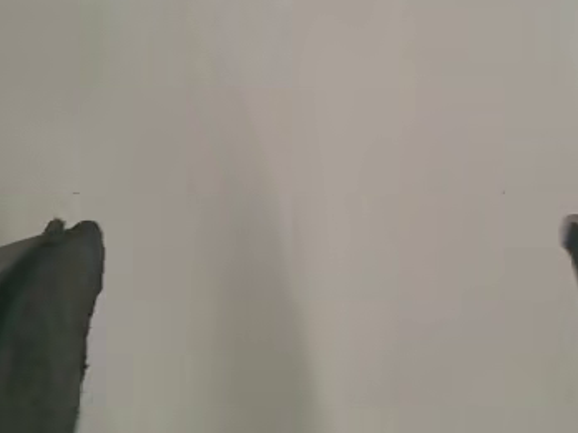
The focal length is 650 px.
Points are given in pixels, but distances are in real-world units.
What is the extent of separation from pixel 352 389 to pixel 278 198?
0.160 feet

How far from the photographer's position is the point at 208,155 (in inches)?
6.36

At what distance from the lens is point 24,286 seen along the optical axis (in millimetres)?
71

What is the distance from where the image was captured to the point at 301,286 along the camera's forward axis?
0.515 feet

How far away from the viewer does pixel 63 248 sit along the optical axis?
85 millimetres

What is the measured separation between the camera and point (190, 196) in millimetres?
155

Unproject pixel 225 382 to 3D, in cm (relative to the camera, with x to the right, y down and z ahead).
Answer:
(-1.4, 3.5, 14.1)

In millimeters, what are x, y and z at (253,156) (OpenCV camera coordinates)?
(-9, -15, 166)

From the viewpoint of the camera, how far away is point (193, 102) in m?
0.166

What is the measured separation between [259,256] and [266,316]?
0.014m

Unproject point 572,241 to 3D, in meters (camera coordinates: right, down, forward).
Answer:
(0.044, 0.004, 0.101)

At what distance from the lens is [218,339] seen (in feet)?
0.473

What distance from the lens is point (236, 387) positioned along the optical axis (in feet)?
0.466

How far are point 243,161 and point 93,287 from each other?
0.072m

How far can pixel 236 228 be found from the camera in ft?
0.514
